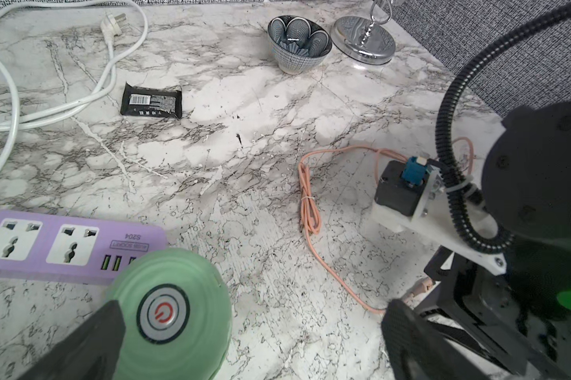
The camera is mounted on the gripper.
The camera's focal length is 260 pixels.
If you pull the mint-green cordless meat grinder at pixel (169, 323) toward the centre of the photo, on which side of it are you, right or left? right
Should the photographer's focus distance for the mint-green cordless meat grinder at pixel (169, 323) be set farther or nearer compared with that for the purple power strip at pixel (59, 245)? nearer
If a person looks straight into the lens, is the mint-green cordless meat grinder at pixel (169, 323) on their left side relative to the purple power strip at pixel (59, 245)? yes
